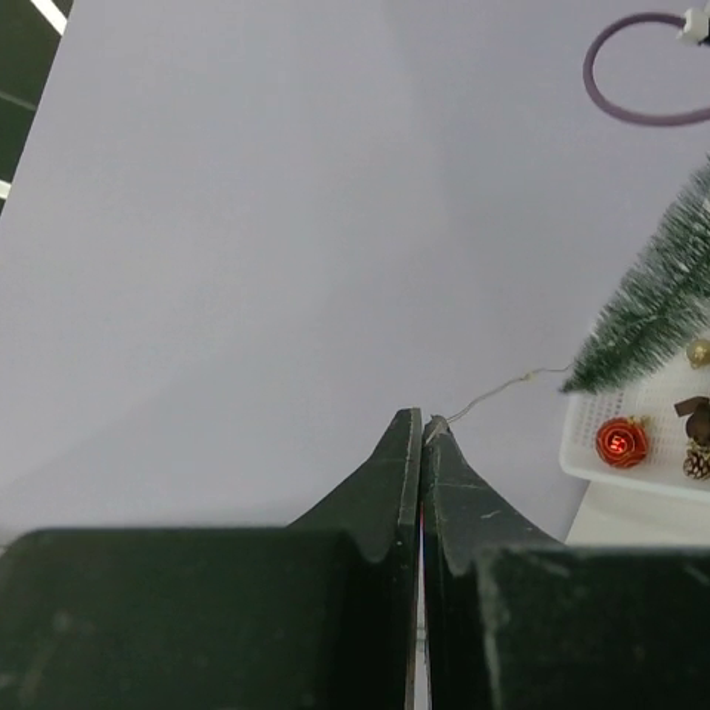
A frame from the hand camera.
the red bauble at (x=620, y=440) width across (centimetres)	7.4
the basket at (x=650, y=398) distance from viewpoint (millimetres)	908
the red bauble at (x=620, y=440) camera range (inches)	33.9
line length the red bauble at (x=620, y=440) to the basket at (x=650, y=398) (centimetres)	9.9
